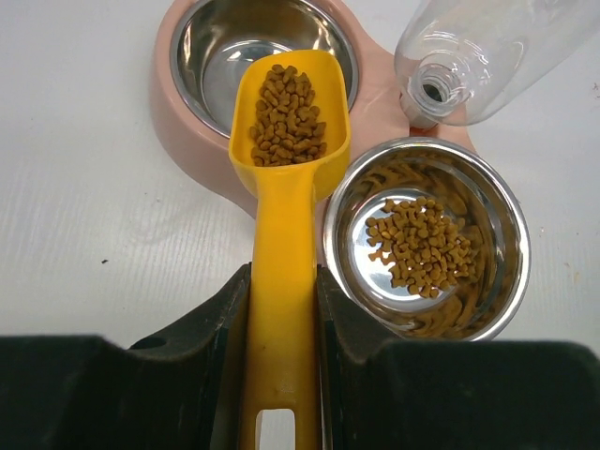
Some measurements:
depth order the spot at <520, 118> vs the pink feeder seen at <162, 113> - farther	spot at <520, 118>
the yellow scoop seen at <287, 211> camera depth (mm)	144
